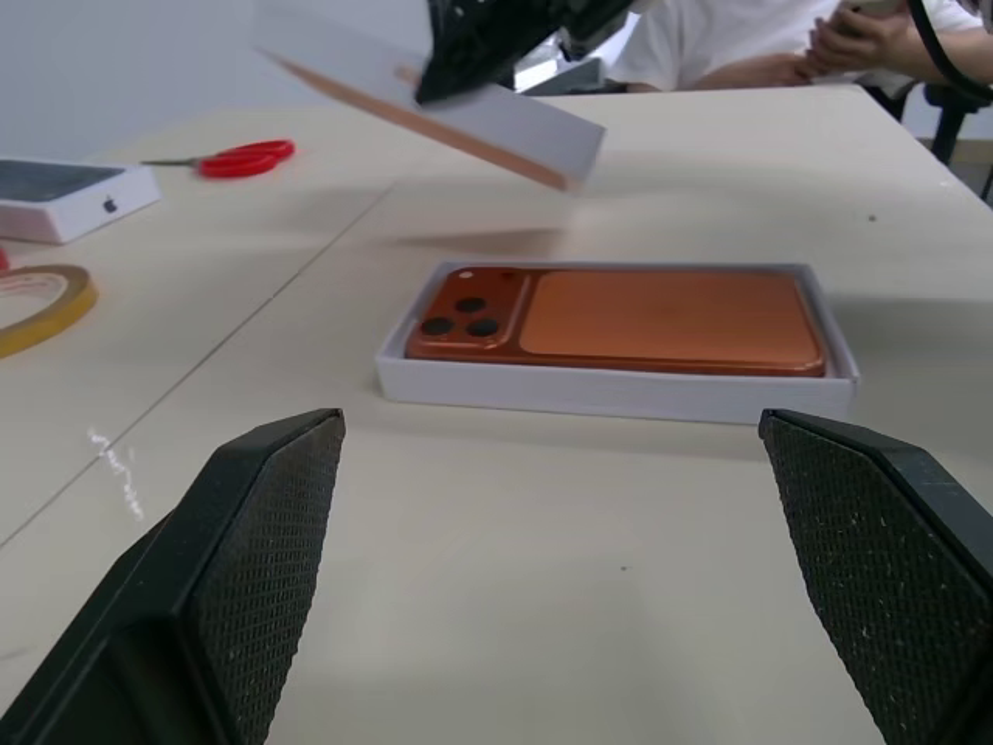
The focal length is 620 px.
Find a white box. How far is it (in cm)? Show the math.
Position in the image: (730, 399)
Endpoints: (387, 340), (846, 345)
Apparent size = √((846 - 387)² + (345 - 340)²) = 459 px
Real size ≈ 17.7 cm
Depth = focal length · real size / apparent size = 620 · 17.7 / 459 = 23.9 cm
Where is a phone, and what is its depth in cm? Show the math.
Position in the image: (598, 332)
Endpoints: (423, 315), (815, 324)
Apparent size = √((815 - 423)² + (324 - 315)²) = 392 px
Real size ≈ 15.6 cm
Depth = focal length · real size / apparent size = 620 · 15.6 / 392 = 24.7 cm
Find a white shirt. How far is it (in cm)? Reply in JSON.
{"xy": [685, 39], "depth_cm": 106.0}
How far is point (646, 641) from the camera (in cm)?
15.4
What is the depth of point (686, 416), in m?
0.226
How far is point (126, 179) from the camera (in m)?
0.481
